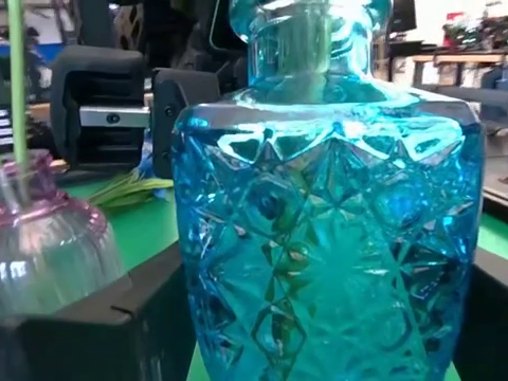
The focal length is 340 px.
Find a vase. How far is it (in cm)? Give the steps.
Pixel: (330, 160)
Edge pixels: (175, 190), (481, 190)
Size in pixels = 481 - 175 = 306 px
True size ~ 6.3 cm
Distance from the camera = focal length * true size / size in pixels = 340 * 6.3 / 306 = 7.0 cm
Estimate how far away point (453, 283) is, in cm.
7.1
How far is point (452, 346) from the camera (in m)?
0.075
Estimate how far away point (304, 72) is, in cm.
7.8
